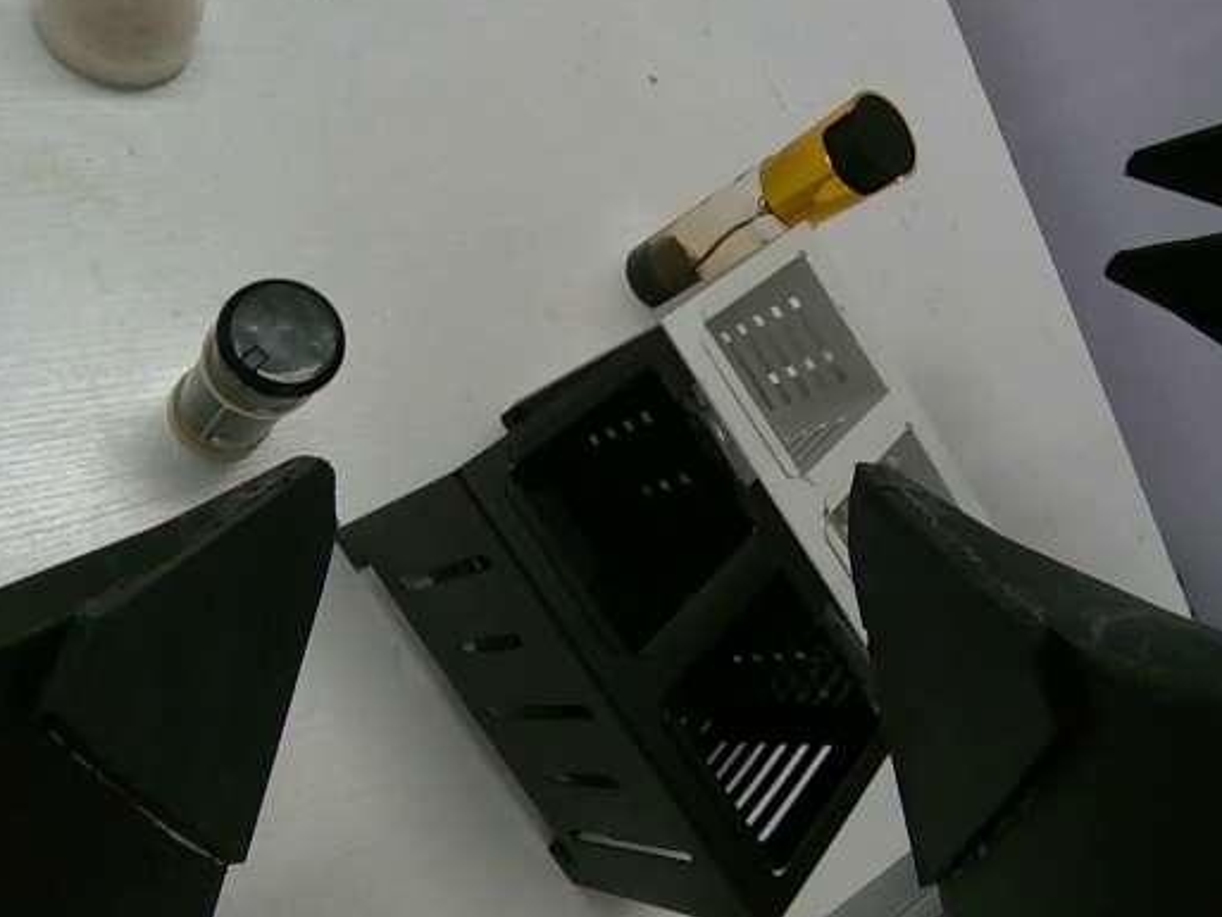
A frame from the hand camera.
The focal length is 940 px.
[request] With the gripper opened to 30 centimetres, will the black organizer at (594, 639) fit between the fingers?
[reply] yep
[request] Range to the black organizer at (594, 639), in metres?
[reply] 0.304
